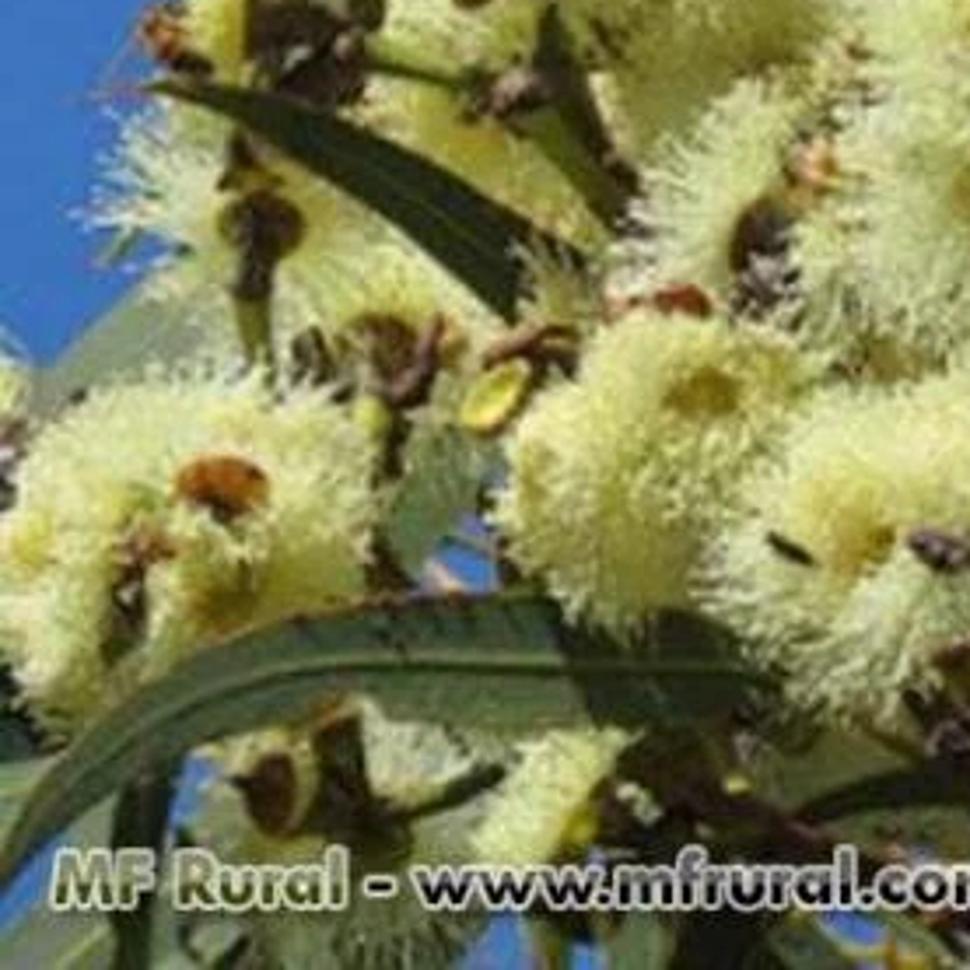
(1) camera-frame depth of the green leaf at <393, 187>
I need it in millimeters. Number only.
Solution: 936
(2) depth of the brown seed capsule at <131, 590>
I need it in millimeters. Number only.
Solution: 905
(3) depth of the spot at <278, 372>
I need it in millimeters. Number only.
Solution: 932
